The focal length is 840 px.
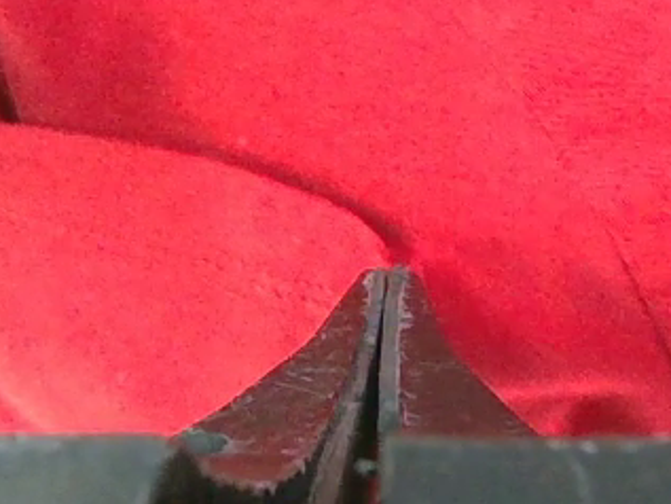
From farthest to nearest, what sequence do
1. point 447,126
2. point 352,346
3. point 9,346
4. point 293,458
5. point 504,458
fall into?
1. point 9,346
2. point 447,126
3. point 352,346
4. point 293,458
5. point 504,458

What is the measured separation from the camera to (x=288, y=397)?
0.092 meters

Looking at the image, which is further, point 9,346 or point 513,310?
point 9,346

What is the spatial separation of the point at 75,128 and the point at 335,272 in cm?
6.4

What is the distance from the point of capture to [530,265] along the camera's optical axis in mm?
161

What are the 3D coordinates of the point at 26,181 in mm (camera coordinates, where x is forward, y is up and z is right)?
(167, 14, -59)

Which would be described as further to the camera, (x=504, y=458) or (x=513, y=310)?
(x=513, y=310)

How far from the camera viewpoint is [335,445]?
7.6cm

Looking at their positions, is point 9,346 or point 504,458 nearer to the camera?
point 504,458

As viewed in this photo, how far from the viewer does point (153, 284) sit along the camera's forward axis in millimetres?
173

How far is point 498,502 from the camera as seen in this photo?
3.3cm

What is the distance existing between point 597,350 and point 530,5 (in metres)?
0.067

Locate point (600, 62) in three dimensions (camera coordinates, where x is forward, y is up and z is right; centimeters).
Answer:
(14.4, 3.4, 4.8)

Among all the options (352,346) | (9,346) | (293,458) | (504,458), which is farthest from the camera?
(9,346)

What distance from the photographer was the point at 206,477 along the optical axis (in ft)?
0.138

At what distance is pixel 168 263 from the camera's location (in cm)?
17.1

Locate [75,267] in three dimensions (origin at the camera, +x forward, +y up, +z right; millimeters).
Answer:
(173, -3, -52)

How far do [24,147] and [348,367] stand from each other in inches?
3.76

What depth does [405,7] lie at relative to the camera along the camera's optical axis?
0.156m

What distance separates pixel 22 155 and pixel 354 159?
0.064 meters

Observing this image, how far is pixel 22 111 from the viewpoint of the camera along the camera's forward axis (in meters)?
0.181

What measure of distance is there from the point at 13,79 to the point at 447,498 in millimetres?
168

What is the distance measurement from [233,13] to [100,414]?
0.296 ft
